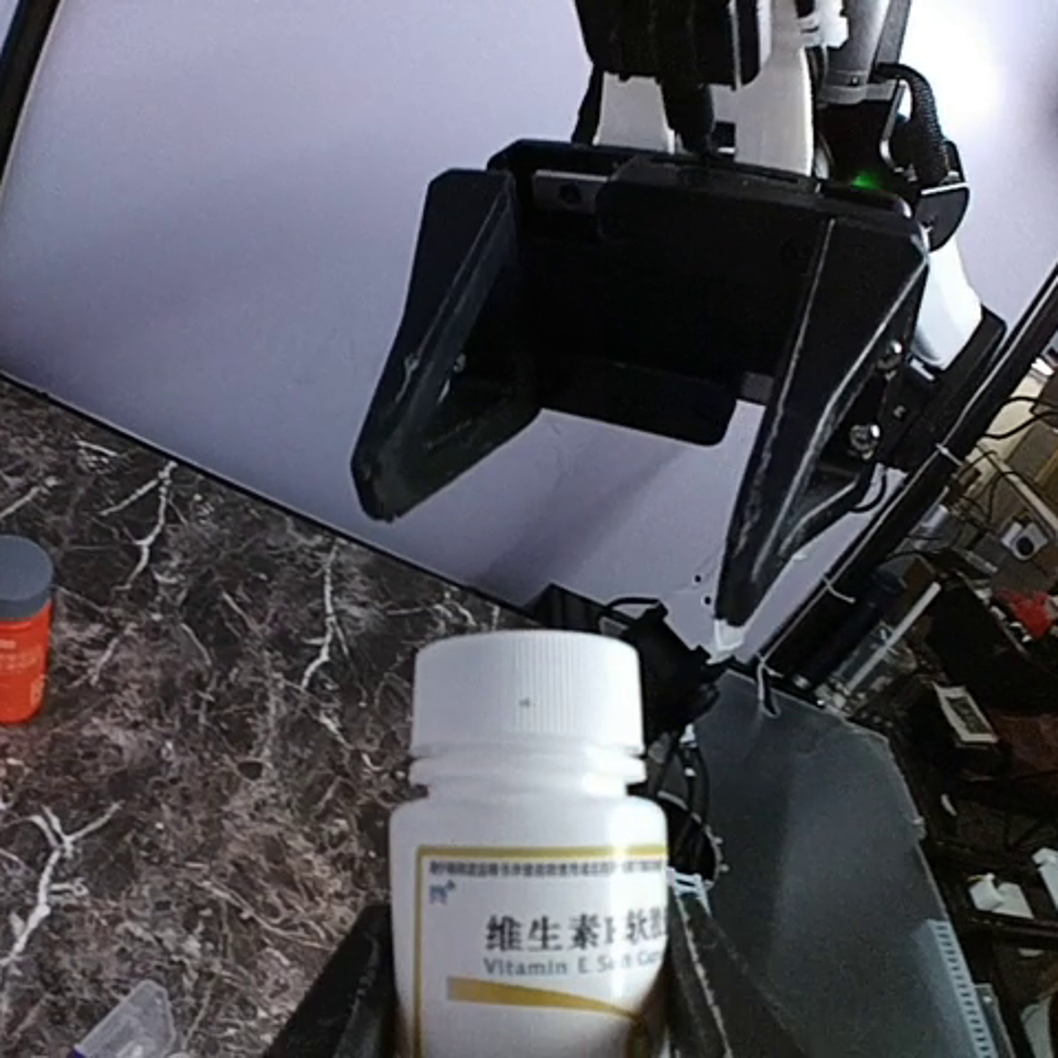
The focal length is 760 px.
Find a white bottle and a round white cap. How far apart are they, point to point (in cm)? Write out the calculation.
White bottle: pixel (525, 860), depth ≈ 7.2 cm
Round white cap: pixel (497, 684), depth ≈ 8.1 cm
Difference in the image plane ≈ 1.7 cm
Depth difference = 8.1 - 7.2 = 0.9 cm
Distance = √(difference in the image plane² + depth difference²) = √(1.7² + 0.9²) = 1.9 cm
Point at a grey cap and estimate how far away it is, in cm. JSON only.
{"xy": [7, 571], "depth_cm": 33.6}
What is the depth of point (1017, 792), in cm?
280.7
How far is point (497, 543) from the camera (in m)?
0.806
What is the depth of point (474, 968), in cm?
6.9
